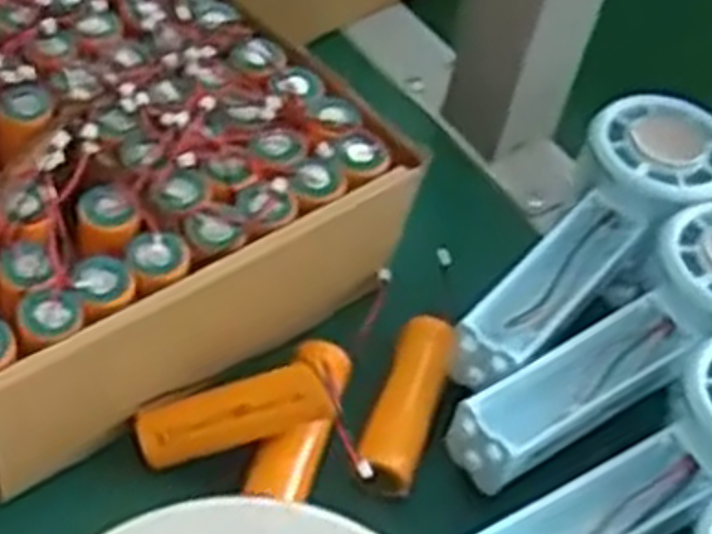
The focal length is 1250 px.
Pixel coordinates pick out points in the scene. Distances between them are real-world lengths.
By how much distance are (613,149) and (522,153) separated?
0.07 metres

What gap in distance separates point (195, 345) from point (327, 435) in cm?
6.1

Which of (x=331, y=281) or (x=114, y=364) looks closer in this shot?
(x=114, y=364)

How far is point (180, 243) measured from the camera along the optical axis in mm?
432

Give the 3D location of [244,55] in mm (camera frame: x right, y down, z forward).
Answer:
(-44, -83, 492)

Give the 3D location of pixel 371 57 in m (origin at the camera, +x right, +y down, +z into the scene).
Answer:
(0.007, -0.101, 0.608)

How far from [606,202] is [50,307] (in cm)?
22.8

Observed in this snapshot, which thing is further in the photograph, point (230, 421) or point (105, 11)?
point (105, 11)

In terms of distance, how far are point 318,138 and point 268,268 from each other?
0.06 meters

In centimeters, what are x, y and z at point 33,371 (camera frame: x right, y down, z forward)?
(-10.3, 3.4, 39.4)

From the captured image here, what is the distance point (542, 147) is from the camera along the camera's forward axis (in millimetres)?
571

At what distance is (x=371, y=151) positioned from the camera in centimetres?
46.7

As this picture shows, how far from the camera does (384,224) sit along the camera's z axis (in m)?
0.48

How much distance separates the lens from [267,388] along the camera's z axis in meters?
0.44

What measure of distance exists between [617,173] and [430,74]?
0.12 m

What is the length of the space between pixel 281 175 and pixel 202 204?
1.23 inches

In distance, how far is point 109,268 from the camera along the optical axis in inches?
16.50

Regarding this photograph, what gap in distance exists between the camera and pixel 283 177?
455mm

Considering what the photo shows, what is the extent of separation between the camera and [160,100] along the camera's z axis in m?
0.47

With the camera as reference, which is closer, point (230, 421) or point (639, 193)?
point (230, 421)

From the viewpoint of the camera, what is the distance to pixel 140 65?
0.48m
